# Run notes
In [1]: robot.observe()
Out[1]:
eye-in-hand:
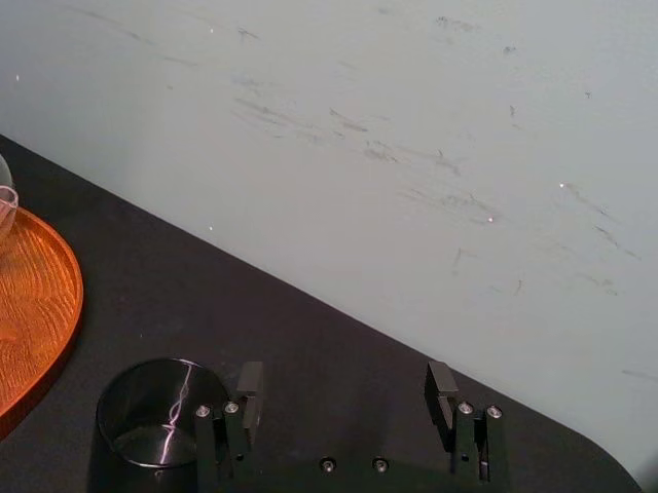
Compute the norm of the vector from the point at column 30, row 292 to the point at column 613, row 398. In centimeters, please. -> 51.7 cm.
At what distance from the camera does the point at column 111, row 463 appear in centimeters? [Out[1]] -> 17.8 cm.
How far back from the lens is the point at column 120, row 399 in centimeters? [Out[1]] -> 21.2 cm.
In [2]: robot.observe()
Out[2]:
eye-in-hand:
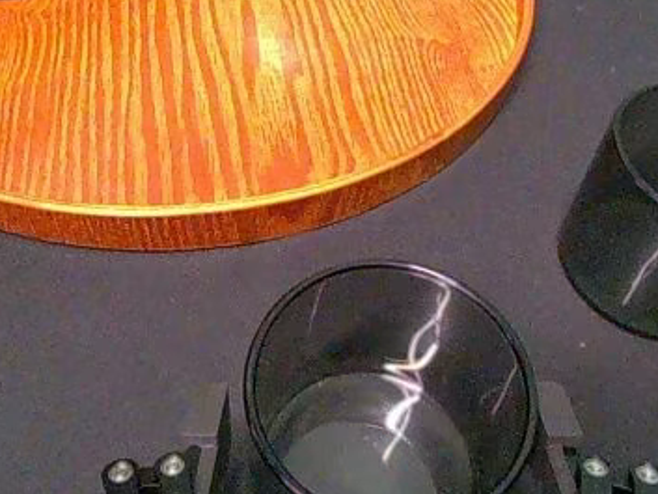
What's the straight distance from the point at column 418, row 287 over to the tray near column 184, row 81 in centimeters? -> 16.0 cm.
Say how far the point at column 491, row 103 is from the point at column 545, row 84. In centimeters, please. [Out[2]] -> 4.8 cm.
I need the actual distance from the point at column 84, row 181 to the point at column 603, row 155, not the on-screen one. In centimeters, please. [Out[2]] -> 17.7 cm.
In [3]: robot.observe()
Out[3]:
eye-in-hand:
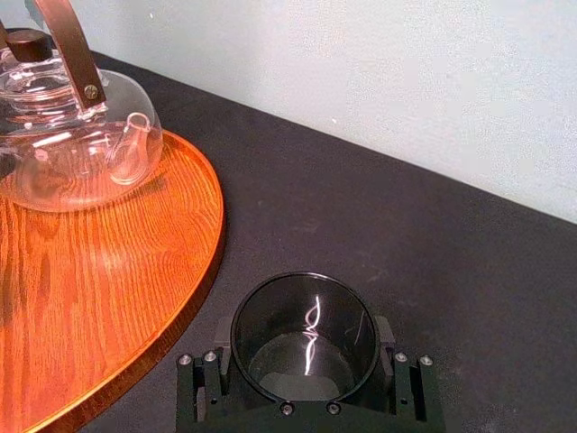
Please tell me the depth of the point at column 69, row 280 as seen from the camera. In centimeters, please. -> 24.2 cm.
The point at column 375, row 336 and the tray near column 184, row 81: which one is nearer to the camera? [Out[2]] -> The point at column 375, row 336.
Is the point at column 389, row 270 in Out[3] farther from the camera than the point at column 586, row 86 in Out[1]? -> No.
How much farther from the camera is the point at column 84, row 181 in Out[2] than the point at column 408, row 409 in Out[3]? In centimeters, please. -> 12.6 cm.
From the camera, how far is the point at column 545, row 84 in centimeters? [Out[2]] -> 31.6 cm.
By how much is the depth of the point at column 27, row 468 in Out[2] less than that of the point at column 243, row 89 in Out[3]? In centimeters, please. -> 23.5 cm.
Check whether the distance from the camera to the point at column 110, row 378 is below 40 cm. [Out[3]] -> Yes.
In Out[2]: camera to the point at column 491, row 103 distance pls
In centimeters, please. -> 28.4 cm.
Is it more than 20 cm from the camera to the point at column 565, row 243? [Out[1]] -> Yes.
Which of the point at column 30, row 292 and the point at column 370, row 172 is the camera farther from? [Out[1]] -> The point at column 370, row 172.
